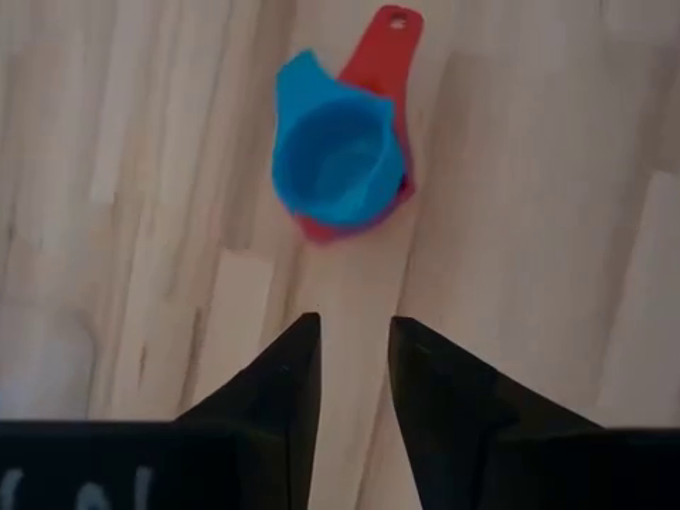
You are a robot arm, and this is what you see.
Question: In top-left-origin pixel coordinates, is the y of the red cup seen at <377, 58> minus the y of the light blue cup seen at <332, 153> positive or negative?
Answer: negative

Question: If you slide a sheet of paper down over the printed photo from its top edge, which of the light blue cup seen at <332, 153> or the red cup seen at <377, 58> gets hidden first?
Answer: the red cup

